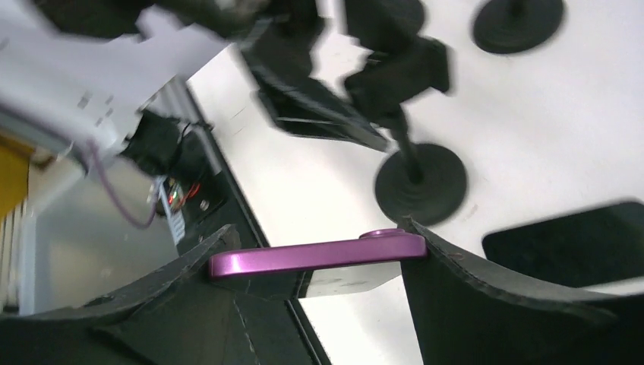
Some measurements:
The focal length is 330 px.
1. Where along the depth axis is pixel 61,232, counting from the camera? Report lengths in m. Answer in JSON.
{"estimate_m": 0.684}
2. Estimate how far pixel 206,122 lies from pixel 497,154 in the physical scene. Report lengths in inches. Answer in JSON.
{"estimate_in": 19.9}
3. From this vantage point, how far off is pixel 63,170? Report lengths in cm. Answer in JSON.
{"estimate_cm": 78.7}
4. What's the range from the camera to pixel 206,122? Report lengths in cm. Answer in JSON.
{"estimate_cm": 63.4}
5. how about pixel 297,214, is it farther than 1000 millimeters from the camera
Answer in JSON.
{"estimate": false}
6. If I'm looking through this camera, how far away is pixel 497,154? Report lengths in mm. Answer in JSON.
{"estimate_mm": 386}
